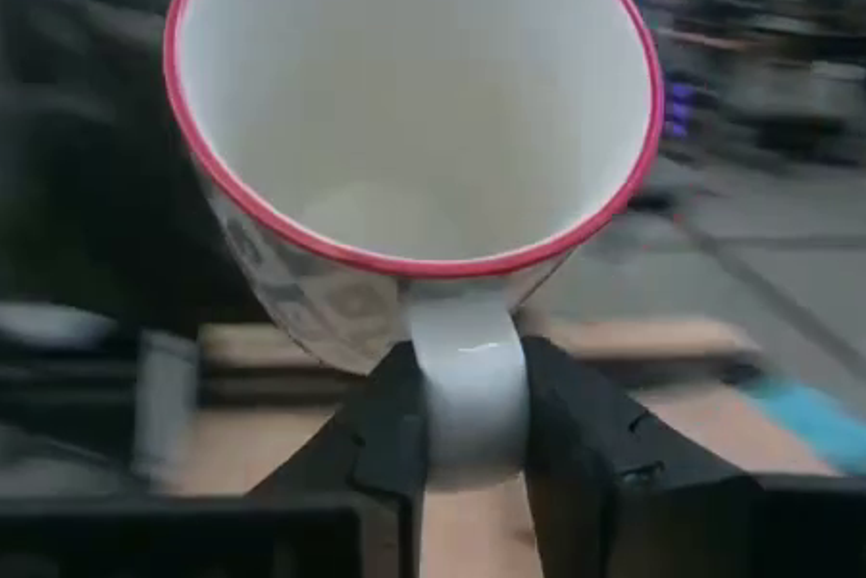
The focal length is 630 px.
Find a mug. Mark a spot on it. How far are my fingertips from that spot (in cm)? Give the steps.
Where the fingertips would meet: pixel (459, 361), depth ≈ 10.9 cm
Mug: pixel (416, 78), depth ≈ 14.2 cm
Forward = object depth - fingertip depth = 14.2 - 10.9 = 3.3 cm
Right of the fingertips ≈ -0.6 cm
Down from the fingertips ≈ -5.8 cm
Straight-line distance = sqrt(forward^2 + right^2 + down^2) = sqrt(3.3^2 + (-0.6)^2 + (-5.8)^2) = 6.7 cm
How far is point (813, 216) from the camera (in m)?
3.872
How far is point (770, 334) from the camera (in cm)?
263.0
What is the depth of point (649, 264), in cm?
318.0
